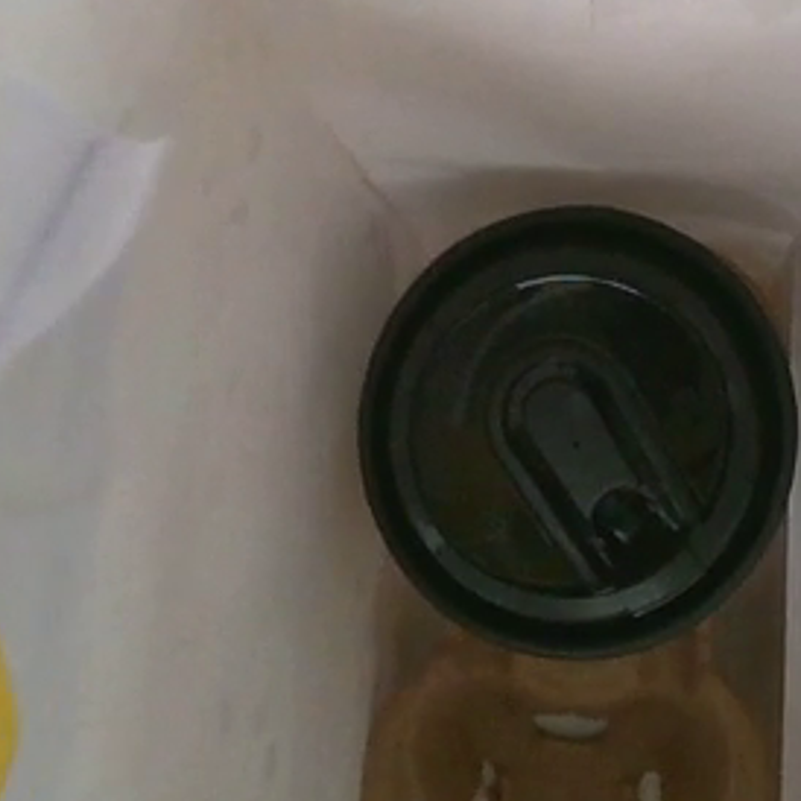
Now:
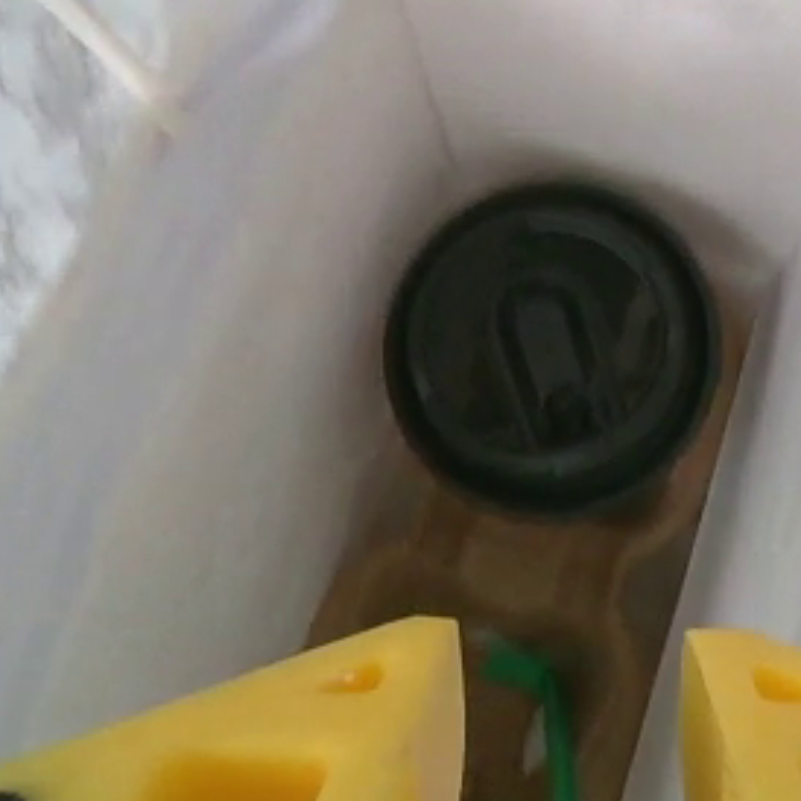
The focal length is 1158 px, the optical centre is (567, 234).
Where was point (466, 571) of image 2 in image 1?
[525, 679]
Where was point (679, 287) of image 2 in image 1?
[724, 320]
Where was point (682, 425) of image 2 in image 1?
[771, 496]
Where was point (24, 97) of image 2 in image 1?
out of view
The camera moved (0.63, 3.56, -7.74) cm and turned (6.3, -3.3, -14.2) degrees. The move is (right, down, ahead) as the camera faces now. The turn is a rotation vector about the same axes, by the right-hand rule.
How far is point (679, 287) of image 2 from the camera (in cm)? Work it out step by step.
In image 1: (724, 320)
Lens distortion: small
With the camera's turn undone = (724, 320) rotated by (-6.3, 3.3, 14.2) degrees = (752, 495)
Parallax in y = 495 − 287 = 208 px
Pixels from centre = 495 − 234 = 261 px
Depth = (focal length × move down − pixels from centre × move ahead) / parallax = (1158 × 3.56 − 261 × (-7.74)) / 208 = (4122.48 − (-2020.14)) / 208 = 6142.62 / 208 = 29.5 cm
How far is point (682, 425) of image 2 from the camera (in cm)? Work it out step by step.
In image 1: (771, 496)
Lens distortion: small
With the camera's turn undone = (771, 496) rotated by (-6.3, 3.3, 14.2) degrees = (758, 689)
Parallax in y = 689 − 425 = 264 px
Pixels from centre = 689 − 234 = 455 px
Depth = (focal length × move down − pixels from centre × move ahead) / parallax = (1158 × 3.56 − 455 × (-7.74)) / 264 = (4122.48 − (-3521.7)) / 264 = 7644.18 / 264 = 29.0 cm
